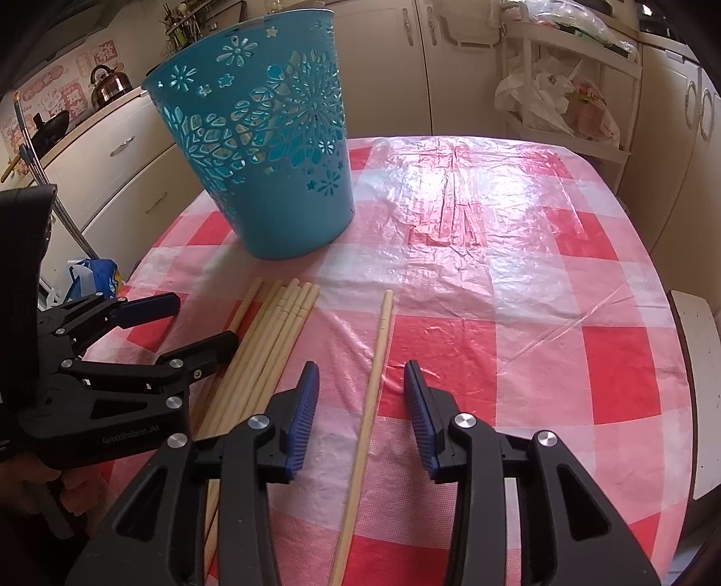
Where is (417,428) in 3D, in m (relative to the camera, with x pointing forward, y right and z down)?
(0.092, 0.020, 0.046)

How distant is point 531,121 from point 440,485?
0.744m

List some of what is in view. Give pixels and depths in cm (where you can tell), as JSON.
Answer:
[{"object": "tall teal cut-out basket", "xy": [270, 157], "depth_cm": 13.1}, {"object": "single chopstick", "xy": [381, 342], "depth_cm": 14.4}, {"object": "white stool", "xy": [694, 383]}]

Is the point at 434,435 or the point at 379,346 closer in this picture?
the point at 434,435

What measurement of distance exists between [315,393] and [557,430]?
11.5cm

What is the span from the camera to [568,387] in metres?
0.105

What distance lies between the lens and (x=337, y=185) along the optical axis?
0.176 metres

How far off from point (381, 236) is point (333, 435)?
0.135 m

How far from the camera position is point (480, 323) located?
0.138m

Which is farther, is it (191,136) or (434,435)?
(191,136)

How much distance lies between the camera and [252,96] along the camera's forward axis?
9.9 cm

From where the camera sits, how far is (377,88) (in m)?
0.743

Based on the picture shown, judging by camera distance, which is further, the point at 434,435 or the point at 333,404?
the point at 333,404

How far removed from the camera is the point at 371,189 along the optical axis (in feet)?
0.766

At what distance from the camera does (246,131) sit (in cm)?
11.3

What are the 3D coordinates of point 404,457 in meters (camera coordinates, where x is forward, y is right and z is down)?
(0.106, 0.018, 0.067)

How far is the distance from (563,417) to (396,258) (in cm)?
13.6

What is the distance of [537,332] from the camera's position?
0.127m
